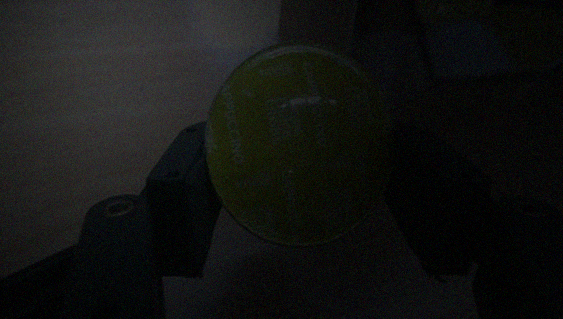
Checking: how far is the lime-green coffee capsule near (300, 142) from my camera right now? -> Somewhere near 7.7 centimetres.
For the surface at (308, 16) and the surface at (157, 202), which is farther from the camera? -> The surface at (308, 16) is further.
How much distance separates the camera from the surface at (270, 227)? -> About 8.1 centimetres.
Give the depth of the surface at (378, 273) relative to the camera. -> 16.0 centimetres from the camera.
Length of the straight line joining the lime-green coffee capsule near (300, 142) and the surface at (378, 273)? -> approx 10.8 centimetres
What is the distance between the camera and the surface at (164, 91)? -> Approximately 22.1 centimetres.
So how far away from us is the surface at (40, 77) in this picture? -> That's 21.7 centimetres.
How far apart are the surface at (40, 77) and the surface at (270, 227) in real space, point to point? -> Around 21.5 centimetres.
